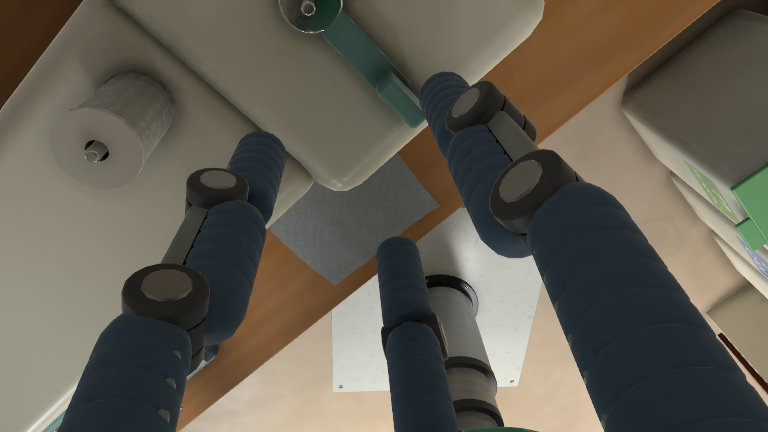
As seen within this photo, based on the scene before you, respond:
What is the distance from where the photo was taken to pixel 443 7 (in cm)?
20.7

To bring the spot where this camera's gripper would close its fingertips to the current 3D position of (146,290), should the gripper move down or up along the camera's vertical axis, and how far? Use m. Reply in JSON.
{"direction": "down", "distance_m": 0.021}

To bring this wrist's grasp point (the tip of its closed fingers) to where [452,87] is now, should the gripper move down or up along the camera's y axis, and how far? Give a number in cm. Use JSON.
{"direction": "up", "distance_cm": 2.7}

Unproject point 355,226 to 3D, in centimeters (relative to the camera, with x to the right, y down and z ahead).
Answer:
(-3.1, 1.1, 58.4)

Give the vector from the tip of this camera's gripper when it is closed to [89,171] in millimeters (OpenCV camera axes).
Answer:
(-96, -7, 16)

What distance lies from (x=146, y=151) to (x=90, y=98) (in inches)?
1.01

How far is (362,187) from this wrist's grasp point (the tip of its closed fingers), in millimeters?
395

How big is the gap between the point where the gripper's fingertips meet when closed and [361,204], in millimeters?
405

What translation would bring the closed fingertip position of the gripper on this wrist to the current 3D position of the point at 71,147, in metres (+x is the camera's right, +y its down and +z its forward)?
(-0.100, -0.015, 0.011)

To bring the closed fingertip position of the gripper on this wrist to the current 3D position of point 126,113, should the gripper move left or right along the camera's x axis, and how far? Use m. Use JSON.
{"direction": "left", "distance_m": 0.083}

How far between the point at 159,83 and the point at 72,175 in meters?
0.051

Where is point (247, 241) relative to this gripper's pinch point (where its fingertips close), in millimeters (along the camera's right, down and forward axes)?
(-26, 14, -49)

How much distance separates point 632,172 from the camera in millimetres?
1455

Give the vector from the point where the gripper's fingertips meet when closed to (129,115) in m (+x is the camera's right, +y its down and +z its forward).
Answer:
(-0.082, -0.026, 0.015)

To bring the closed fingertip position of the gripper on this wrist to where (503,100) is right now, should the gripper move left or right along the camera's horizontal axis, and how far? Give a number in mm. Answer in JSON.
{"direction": "right", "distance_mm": 32}

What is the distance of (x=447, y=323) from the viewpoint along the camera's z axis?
1.075 metres

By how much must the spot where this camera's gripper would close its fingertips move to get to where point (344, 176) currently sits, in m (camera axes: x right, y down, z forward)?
(-0.014, -0.010, 0.075)

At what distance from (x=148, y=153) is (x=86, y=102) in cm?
2.5

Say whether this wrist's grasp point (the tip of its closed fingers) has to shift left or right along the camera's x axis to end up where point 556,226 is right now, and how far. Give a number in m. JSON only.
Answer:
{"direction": "right", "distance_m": 0.030}

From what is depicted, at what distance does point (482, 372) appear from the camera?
1.001 metres
